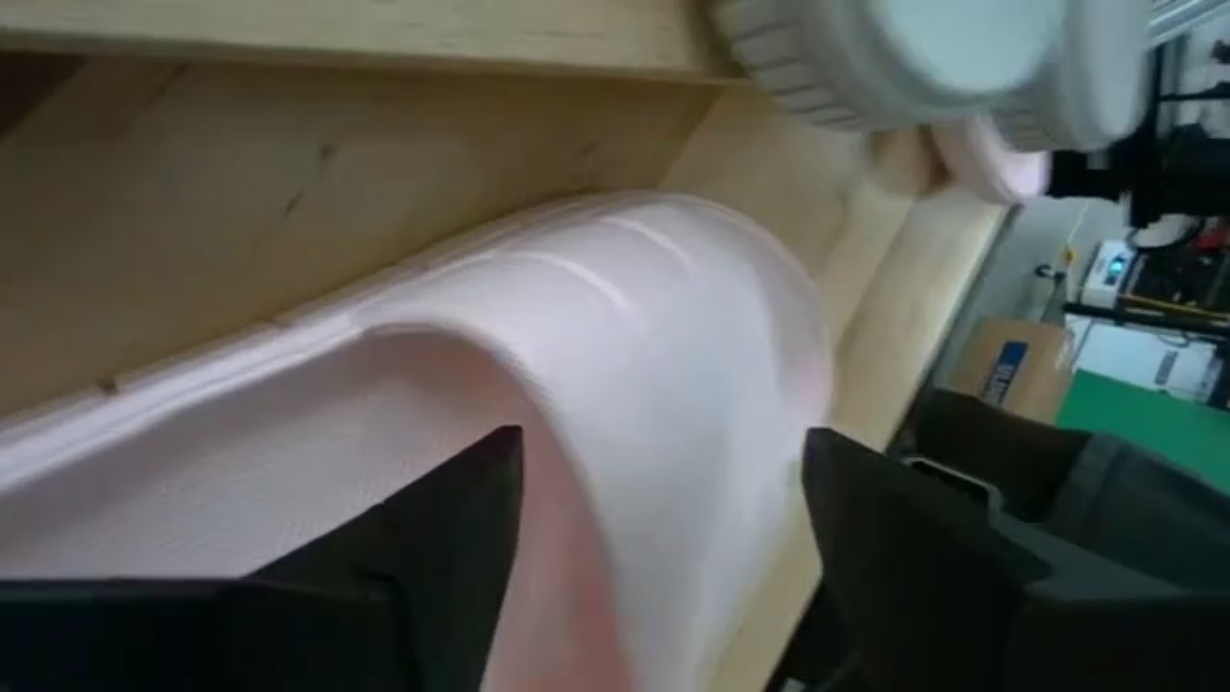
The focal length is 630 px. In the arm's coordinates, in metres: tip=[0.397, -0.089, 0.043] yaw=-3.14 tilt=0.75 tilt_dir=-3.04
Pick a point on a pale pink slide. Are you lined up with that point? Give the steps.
Pale pink slide: pixel (639, 298)
Going straight down, the gripper lands at: (629, 438)
Error right in the image ≈ 0.010 m
Error up in the image ≈ 0.024 m
Image right, in the arm's axes = (cos(yaw), sin(yaw)) = (cos(-3.14), sin(-3.14)) = (-1.000, -0.002)
Image up, in the arm's axes = (-sin(yaw), cos(yaw)) = (0.002, -1.000)
Move = error right × image right + error up × image up = 0.010 × (-1.000, -0.002) + 0.024 × (0.002, -1.000) = (-0.010, -0.024) m
Target = tip + move = (0.397, -0.089) + (-0.010, -0.024) = (0.387, -0.113) m
Distance to move = √((-0.010)² + (-0.024)²) = 0.026 m
Lined up (within 0.02 m)? 0.026 ≥ 0.02, so no
